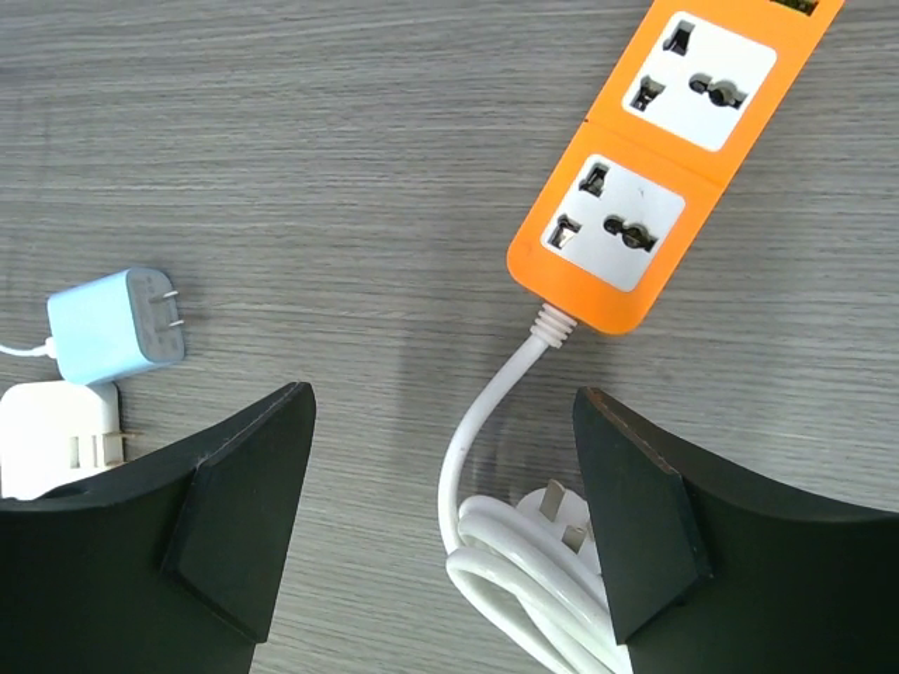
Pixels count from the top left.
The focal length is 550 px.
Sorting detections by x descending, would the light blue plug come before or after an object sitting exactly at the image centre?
after
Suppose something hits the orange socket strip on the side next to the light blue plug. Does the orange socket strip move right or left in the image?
right
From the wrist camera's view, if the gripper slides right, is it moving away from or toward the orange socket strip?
toward
